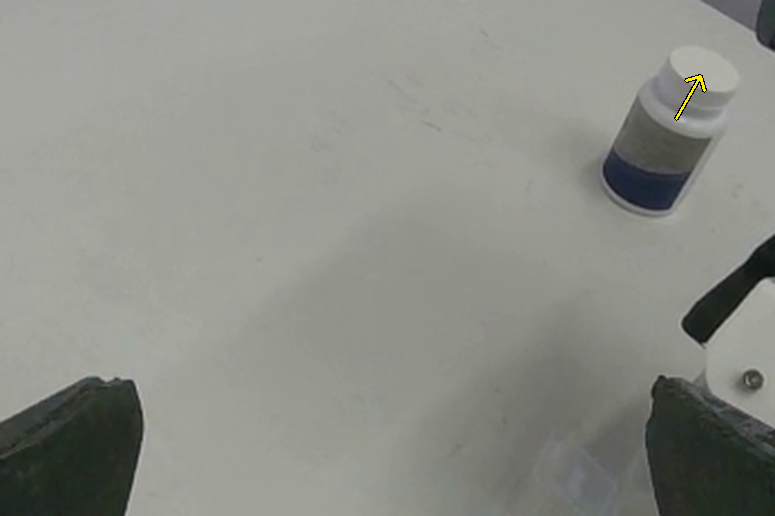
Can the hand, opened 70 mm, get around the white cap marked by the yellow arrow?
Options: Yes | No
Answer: Yes
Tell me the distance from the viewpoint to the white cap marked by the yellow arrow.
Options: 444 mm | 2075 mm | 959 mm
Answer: 444 mm
